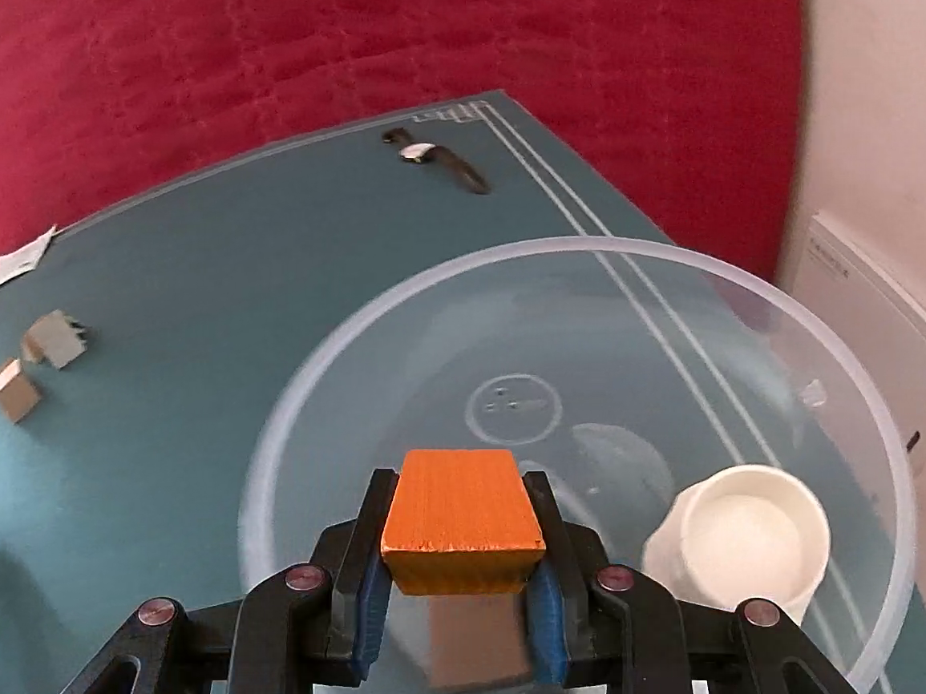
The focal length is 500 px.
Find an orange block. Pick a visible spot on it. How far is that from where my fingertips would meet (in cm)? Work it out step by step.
Where the fingertips would meet: pixel (457, 491), depth ≈ 12.9 cm
Orange block: pixel (461, 530), depth ≈ 8.8 cm
Forward = object depth − fingertip depth = 8.8 − 12.9 = -4.1 cm
Right of the fingertips ≈ 0.0 cm
Down from the fingertips ≈ -0.4 cm
Distance = √(forward² + right² + down²) = √((-4.1)² + 0.0² + (-0.4)²) = 4.1 cm
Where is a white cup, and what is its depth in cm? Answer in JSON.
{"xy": [746, 533], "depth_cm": 12.7}
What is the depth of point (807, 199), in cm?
66.2
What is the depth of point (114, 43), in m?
0.417
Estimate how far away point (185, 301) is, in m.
0.310
